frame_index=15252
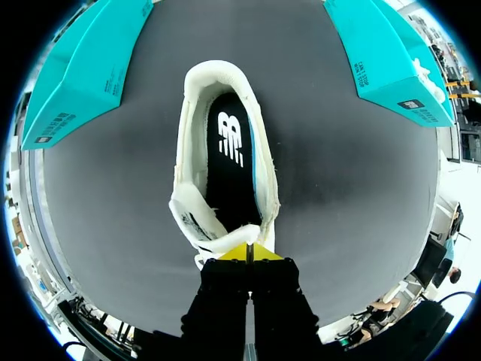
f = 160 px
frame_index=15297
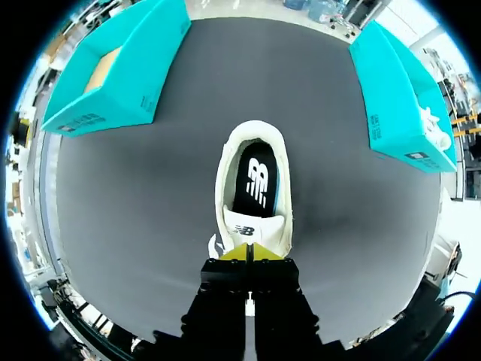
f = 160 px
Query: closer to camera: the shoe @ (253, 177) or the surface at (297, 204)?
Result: The shoe @ (253, 177)
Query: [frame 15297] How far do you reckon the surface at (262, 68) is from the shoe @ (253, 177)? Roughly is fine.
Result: 21 centimetres
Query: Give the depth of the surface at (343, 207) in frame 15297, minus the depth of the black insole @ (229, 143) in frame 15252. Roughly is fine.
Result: 8 centimetres
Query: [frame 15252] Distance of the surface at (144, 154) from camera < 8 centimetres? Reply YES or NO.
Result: NO
